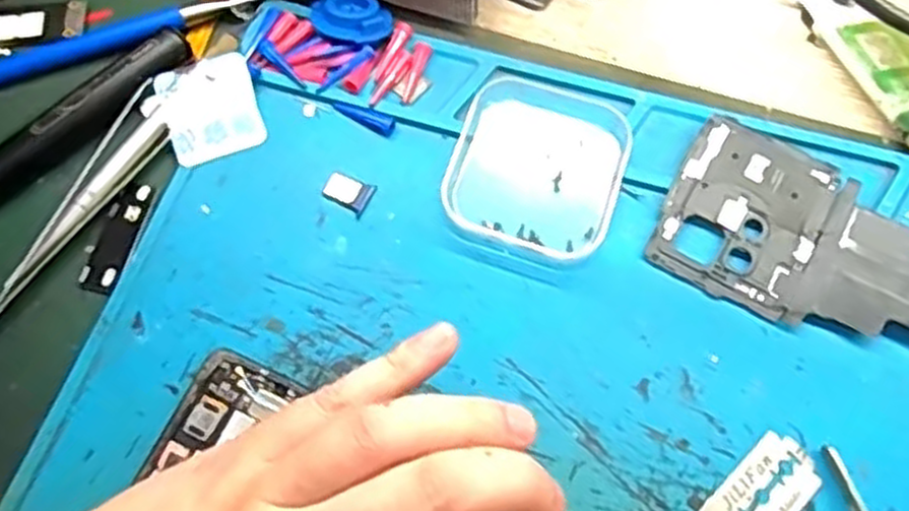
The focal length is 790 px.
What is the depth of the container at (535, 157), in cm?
31.0
